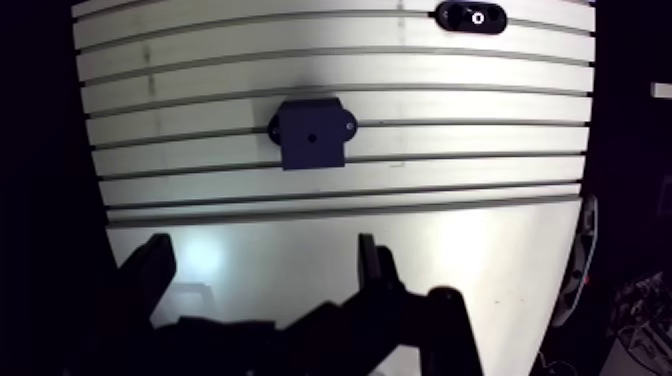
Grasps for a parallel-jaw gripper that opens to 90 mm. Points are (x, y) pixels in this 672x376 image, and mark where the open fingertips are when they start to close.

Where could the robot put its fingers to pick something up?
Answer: [[275, 134], [348, 130]]

